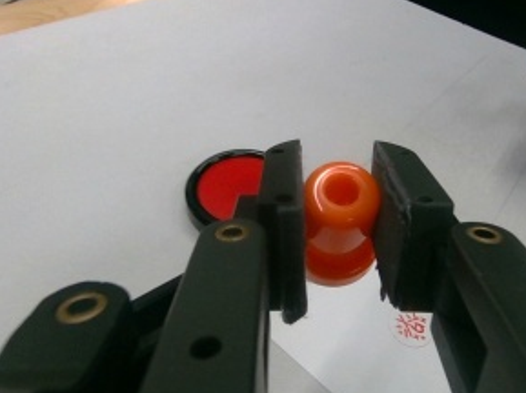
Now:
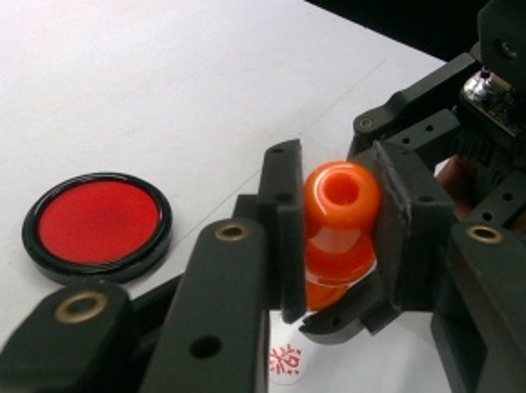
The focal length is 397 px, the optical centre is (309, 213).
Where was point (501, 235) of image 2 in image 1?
on the gripper
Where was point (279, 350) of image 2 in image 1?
[406, 317]
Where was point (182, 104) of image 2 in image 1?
[301, 93]
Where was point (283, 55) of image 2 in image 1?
[387, 50]
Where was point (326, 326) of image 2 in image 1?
moved
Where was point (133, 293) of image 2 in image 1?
hidden
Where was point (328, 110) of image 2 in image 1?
[434, 103]
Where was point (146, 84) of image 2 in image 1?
[267, 74]
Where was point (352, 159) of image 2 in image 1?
moved
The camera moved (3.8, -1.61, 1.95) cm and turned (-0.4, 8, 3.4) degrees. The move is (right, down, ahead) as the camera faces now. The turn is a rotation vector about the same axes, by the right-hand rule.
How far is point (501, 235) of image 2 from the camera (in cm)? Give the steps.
Match in image 1: it moves with the camera, so can't triangulate
Estimated depth ~ 7.4 cm
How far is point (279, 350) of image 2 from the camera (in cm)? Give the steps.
Match in image 1: (406, 317)
Lens distortion: small
Without the rotation = (406, 317) rotated by (0.4, -8, -3.4) degrees = (354, 307)
Shift in x = 354 - 279 = 75 px
Pixels from centre = 354 - 309 = 45 px
Depth = (focal length * move right - pixels from centre * move ahead) / shift = (397 * 3.8 - 45 * 1.95) / 75 = (1508.6 - 87.75) / 75 = 1420.85 / 75 = 18.9 cm
